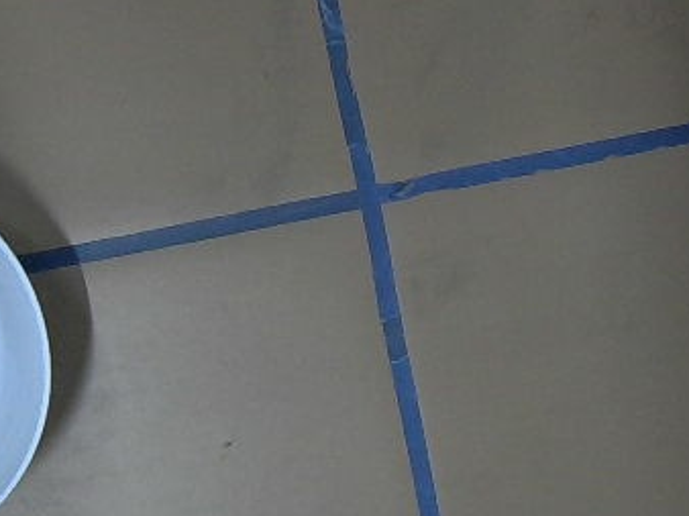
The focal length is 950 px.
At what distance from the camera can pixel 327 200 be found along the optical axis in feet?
1.539

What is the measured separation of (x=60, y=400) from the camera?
1.593 feet

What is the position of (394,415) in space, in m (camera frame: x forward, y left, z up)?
(0.484, -0.026, -0.080)

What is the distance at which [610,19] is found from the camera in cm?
45.6

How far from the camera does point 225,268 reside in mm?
474

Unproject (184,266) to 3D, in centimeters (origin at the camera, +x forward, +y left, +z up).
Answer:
(47.4, 7.9, -0.4)

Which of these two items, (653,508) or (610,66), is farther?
(653,508)

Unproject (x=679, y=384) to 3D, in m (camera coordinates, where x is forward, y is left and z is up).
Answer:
(0.482, -0.173, -0.065)

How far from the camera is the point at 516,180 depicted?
46.7 cm

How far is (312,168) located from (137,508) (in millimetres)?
196

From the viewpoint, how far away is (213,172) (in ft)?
1.534

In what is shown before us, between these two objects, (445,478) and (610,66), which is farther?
(445,478)

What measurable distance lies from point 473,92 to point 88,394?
0.245 m

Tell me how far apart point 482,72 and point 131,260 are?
19.6 cm

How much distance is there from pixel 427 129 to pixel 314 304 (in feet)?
0.340

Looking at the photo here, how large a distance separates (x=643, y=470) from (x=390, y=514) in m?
0.134

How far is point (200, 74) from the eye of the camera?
46.1 centimetres

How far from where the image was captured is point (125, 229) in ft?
1.550

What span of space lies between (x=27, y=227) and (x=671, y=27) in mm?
332

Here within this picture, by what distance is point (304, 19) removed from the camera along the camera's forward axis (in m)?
0.457
